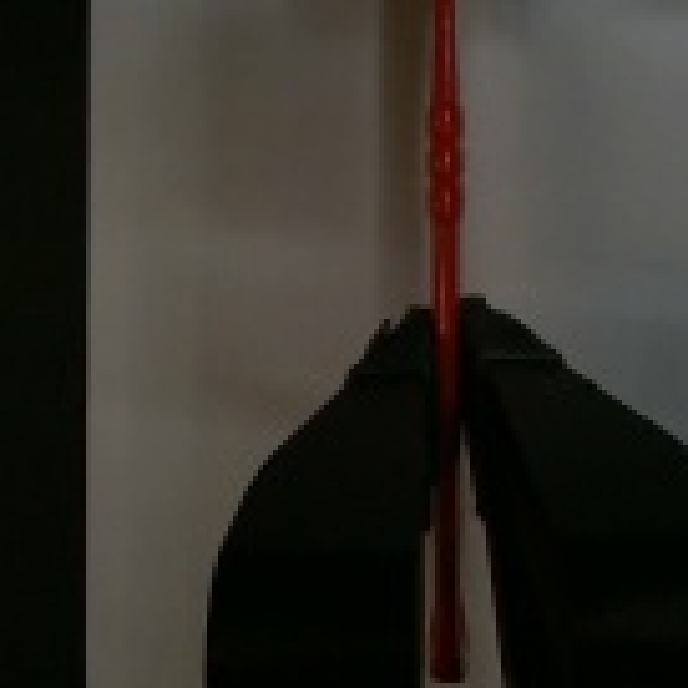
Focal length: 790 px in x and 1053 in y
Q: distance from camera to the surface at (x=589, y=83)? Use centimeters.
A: 15.9 cm.
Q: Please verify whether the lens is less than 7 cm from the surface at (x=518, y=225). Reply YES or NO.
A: NO.
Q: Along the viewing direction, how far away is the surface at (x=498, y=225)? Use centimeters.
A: 16.8 cm.
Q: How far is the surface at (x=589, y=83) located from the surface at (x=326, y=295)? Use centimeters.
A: 6.7 cm.
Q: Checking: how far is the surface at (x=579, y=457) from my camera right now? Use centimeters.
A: 8.7 cm.
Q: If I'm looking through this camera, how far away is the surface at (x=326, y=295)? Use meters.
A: 0.181 m.
